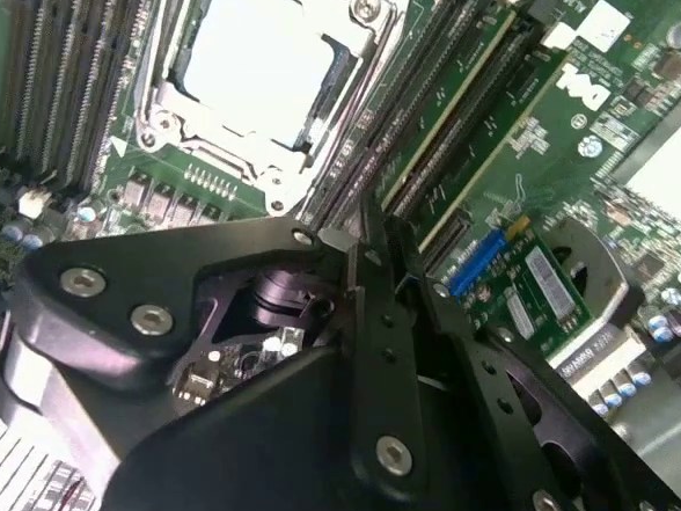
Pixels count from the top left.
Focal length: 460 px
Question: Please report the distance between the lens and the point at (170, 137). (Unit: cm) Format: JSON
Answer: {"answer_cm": 17.6}

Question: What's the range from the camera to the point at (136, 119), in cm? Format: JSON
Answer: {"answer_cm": 17.6}

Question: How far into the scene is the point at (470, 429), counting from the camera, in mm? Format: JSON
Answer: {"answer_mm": 82}

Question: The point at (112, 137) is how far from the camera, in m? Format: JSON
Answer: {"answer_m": 0.180}

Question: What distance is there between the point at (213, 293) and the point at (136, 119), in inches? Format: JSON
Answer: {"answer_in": 4.5}

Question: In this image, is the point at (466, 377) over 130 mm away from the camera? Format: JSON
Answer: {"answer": false}

